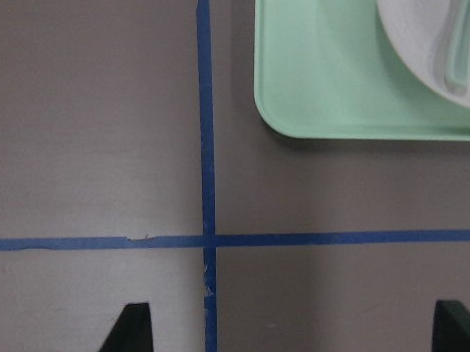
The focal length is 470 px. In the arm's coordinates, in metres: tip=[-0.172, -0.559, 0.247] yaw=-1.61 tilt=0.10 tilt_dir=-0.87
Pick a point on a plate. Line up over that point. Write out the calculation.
Plate: at (411, 12)
Where the gripper would land: (259, 213)
Offset right in the picture: about 0.112 m
Offset up in the picture: about 0.149 m
Picture right, in the arm's axes = (cos(yaw), sin(yaw)) = (cos(-1.61), sin(-1.61)) = (-0.039, -0.999)
Picture up, in the arm's axes = (-sin(yaw), cos(yaw)) = (0.999, -0.039)
Move = offset right * picture right + offset up * picture up = 0.112 * (-0.039, -0.999) + 0.149 * (0.999, -0.039) = (0.144, -0.118) m
Target = tip + move = (-0.172, -0.559) + (0.144, -0.118) = (-0.028, -0.677) m
Length of the move = sqrt(0.144^2 + (-0.118)^2) = 0.186 m
Lined up already (within 0.02 m)? 0.186 >= 0.02, so no
